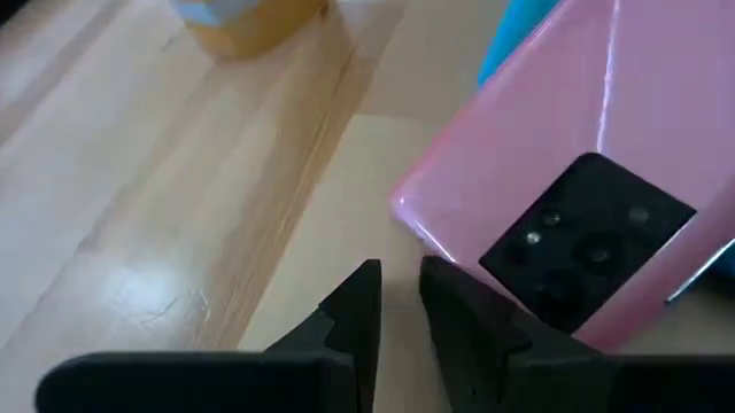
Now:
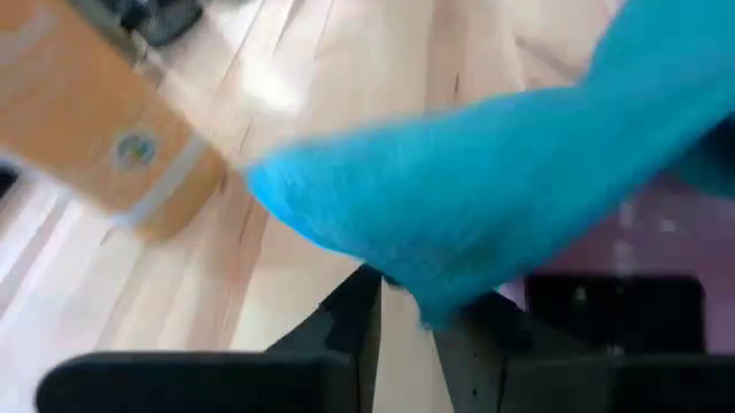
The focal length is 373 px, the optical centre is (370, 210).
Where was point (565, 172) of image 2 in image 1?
out of view
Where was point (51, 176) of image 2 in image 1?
out of view
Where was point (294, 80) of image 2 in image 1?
out of view
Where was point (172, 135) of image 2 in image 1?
out of view
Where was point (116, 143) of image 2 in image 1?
out of view
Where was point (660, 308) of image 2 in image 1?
out of view
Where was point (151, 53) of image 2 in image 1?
out of view
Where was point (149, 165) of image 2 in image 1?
out of view
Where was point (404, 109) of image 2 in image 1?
out of view
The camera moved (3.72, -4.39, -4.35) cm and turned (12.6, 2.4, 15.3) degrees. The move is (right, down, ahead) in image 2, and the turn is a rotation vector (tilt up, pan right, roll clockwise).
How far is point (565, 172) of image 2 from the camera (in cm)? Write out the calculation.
Match in image 1: out of view, so can't triangulate
Estimated depth ~ 8.5 cm
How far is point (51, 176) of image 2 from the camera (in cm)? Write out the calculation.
Match in image 1: out of view, so can't triangulate
Estimated depth ~ 18.1 cm
